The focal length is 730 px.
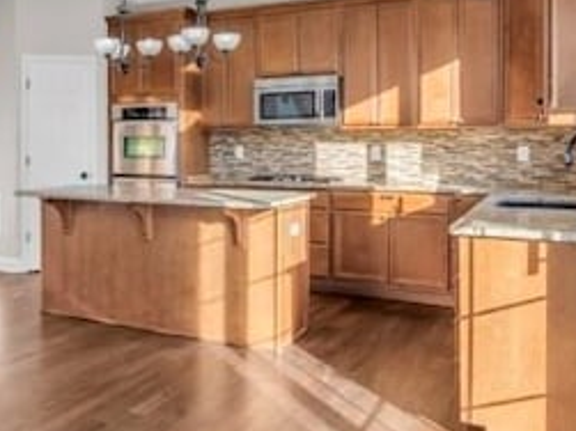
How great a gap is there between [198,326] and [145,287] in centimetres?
42

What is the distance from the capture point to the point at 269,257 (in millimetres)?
4476

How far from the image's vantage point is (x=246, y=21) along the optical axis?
6.36 meters

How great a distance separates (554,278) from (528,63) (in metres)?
2.94

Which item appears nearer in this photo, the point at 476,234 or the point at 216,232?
the point at 476,234

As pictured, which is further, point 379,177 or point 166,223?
point 379,177

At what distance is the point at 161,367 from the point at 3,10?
406cm

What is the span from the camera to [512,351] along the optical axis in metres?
3.11

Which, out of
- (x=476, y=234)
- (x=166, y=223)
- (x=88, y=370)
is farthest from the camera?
(x=166, y=223)

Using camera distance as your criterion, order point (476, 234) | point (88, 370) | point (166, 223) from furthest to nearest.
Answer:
point (166, 223), point (88, 370), point (476, 234)

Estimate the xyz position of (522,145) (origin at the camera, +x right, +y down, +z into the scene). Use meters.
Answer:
(1.71, -0.56, 6.07)

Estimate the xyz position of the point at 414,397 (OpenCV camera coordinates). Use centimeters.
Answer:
(55, 84, 379)

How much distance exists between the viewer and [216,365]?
4063 mm

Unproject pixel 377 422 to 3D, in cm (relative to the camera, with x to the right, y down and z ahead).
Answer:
(35, 88, 342)

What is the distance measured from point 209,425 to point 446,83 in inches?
140

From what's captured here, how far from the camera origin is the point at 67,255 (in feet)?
16.0

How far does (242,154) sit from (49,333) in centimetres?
291

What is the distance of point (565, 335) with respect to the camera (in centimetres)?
303

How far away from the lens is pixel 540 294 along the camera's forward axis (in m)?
3.05

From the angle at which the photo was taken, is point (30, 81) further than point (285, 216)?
Yes

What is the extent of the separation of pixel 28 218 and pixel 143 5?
2.38 metres

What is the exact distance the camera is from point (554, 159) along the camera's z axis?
6.01 meters

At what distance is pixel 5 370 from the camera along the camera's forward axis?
3.75 metres
